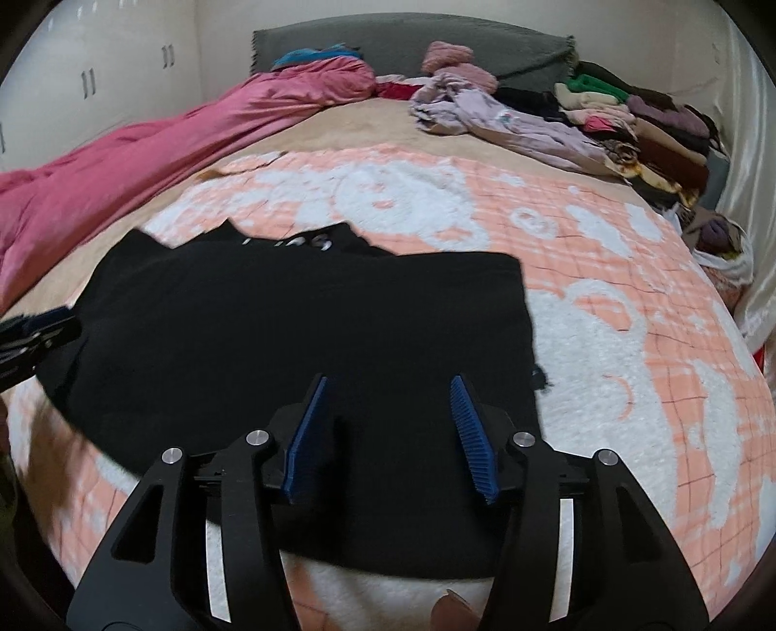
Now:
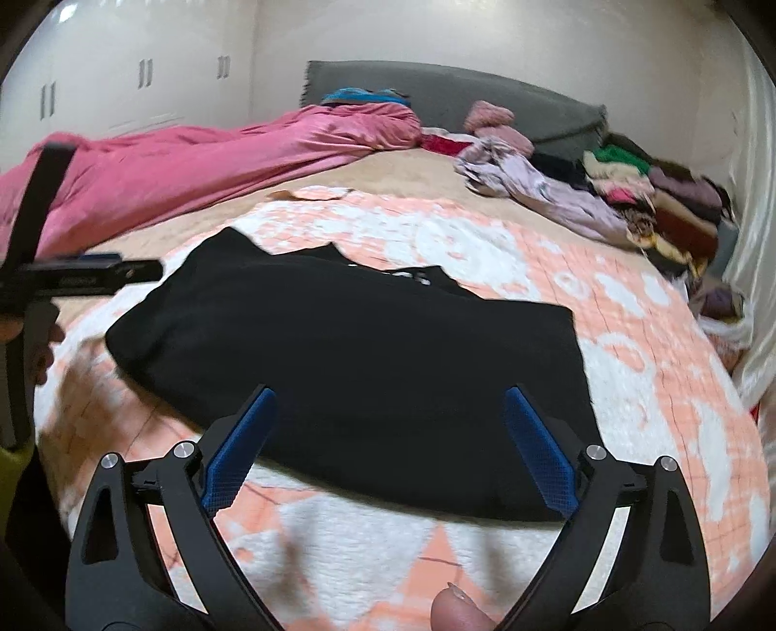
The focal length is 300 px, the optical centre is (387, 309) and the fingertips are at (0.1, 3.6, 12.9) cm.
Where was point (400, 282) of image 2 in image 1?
[291, 252]
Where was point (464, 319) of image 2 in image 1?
[364, 287]
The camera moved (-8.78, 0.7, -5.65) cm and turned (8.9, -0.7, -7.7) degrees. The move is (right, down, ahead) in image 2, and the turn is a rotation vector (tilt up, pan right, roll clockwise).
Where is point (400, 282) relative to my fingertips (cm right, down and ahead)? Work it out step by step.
Same point in image 1: (291, 252)
Lens distortion: small
With the camera's turn undone = (291, 252) rotated by (-8.9, 0.7, 7.7) degrees = (302, 288)
Shift in x = 302 − 400 = -98 px
Pixels from centre = 302 − 387 = -85 px
Depth = (focal length × move right − pixels from centre × move ahead) / shift = (300 × (-8.78) − (-85) × (-5.65)) / (-98) = (-2634 − 480.25) / (-98) = -3114.25 / (-98) = 31.8 cm
Right of the camera = (x − centre x) × depth / focal length = (400 − 387) × 31.8 / 300 = 1.4 cm
Down from the camera = (y − centre y) × depth / focal length = (282 − 309) × 31.8 / 300 = -2.9 cm
Offset = (right, down, depth) − fingertips = (1.4, -2.9, 31.8) − (0.1, 3.6, 12.9) = (1.3, -6.5, 18.9) cm
If I closed now, would that point be between the fingertips? no
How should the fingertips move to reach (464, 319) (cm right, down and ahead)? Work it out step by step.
Same point in image 1: (364, 287)
Lens distortion: small
With the camera's turn undone = (364, 287) rotated by (-8.9, 0.7, 7.7) degrees = (368, 331)
Shift in x = 368 − 464 = -96 px
Pixels from centre = 368 − 387 = -19 px
Depth = (focal length × move right − pixels from centre × move ahead) / shift = (300 × (-8.78) − (-19) × (-5.65)) / (-96) = (-2634 − 107.35) / (-96) = -2741.35 / (-96) = 28.6 cm
Right of the camera ≈ 7.5 cm
Down from the camera ≈ 1.0 cm
Offset = (right, down, depth) − fingertips = (7.5, 1.0, 28.6) − (0.1, 3.6, 12.9) = (7.4, -2.6, 15.7) cm
If I closed now, would that point be between the fingertips? no
